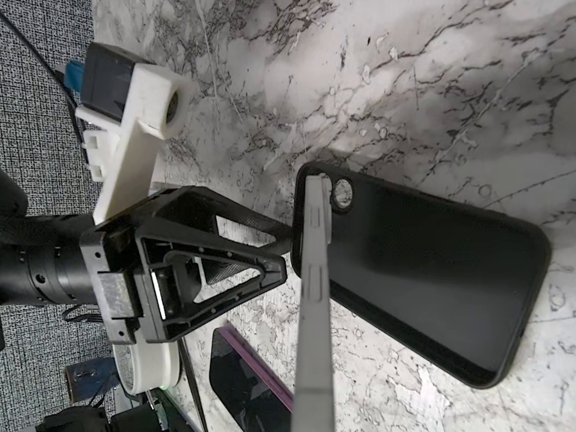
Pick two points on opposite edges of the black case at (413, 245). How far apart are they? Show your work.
Real span ≈ 7.3 cm
Opposite edges: (383, 331), (431, 196)
Apparent span = √((431 − 383)² + (331 − 196)²) = 143 px
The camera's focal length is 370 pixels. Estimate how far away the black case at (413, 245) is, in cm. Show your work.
Distance from the camera = focal length × real span ÷ apparent span = 370 × 7.3 ÷ 143 = 18.9 cm
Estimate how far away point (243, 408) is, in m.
0.338
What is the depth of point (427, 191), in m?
0.186
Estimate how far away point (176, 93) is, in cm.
20.6
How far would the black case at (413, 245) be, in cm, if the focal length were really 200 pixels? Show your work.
Distance from the camera = focal length × real span ÷ apparent span = 200 × 7.3 ÷ 143 = 10.2 cm
